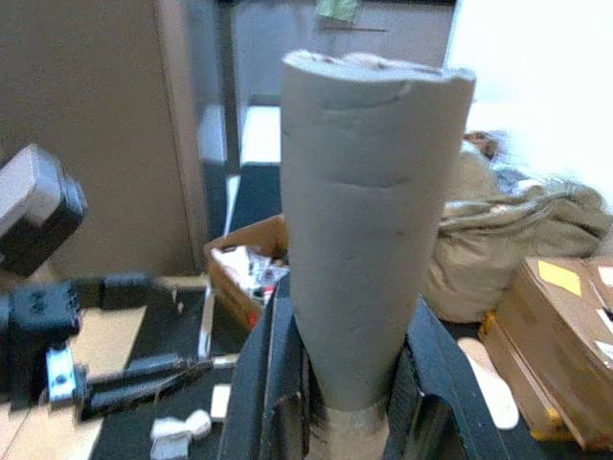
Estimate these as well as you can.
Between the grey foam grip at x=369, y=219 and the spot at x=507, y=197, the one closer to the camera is the grey foam grip at x=369, y=219.
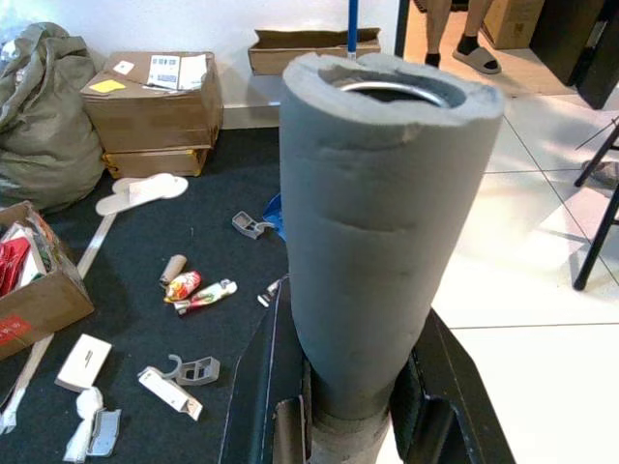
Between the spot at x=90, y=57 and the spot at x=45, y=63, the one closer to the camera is the spot at x=45, y=63.
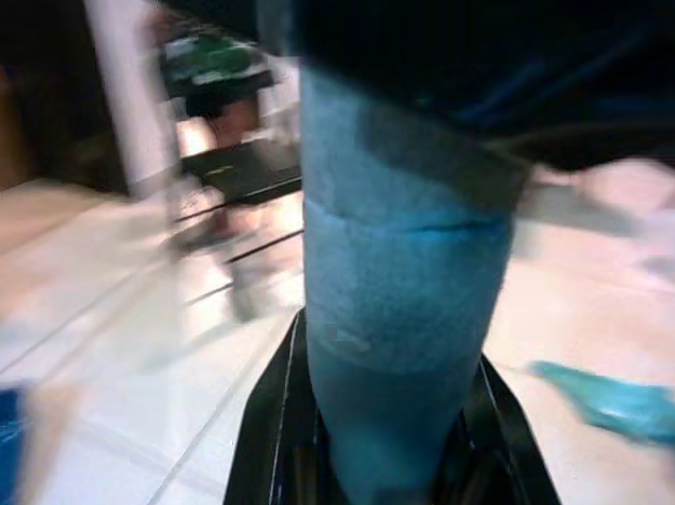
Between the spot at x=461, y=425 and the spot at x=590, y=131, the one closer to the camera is the spot at x=461, y=425.
